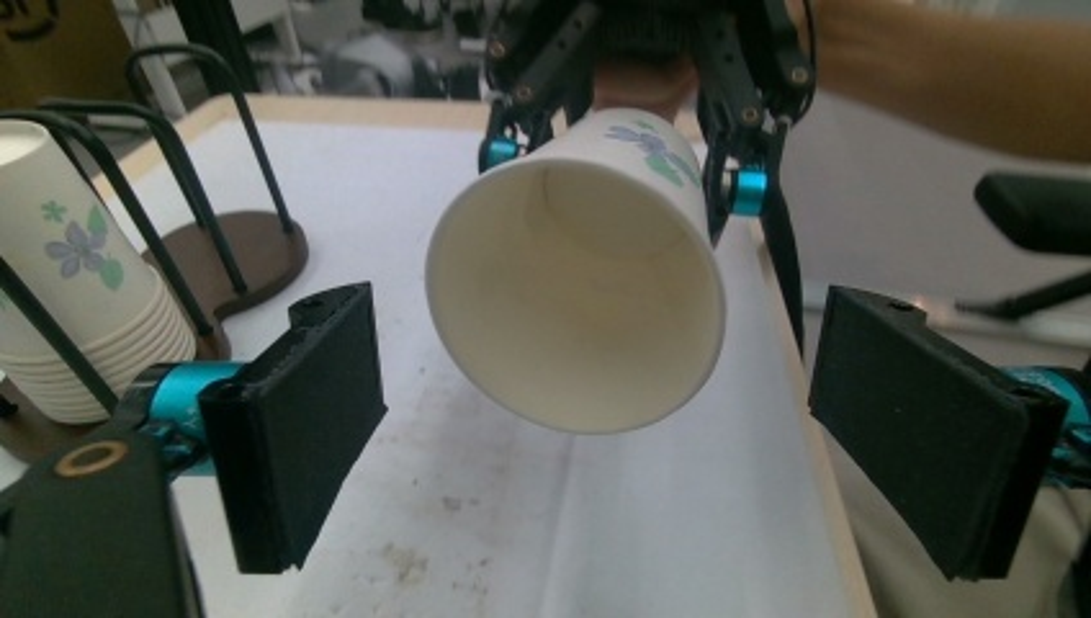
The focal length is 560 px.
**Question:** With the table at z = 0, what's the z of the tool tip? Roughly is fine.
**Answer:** About 0.15 meters.

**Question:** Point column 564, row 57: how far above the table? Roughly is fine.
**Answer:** About 0.16 meters.

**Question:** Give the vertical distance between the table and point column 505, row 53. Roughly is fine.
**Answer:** About 0.16 meters.

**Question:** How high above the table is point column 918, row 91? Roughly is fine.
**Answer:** About 0.11 meters.

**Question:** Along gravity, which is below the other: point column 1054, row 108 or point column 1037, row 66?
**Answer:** Point column 1054, row 108.

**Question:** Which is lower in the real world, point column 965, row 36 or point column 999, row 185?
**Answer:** Point column 999, row 185.

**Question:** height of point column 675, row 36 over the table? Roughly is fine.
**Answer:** About 0.17 meters.

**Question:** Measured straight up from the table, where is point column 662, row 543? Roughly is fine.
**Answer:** About 0.00 meters.

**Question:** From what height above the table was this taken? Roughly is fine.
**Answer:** About 0.23 meters.

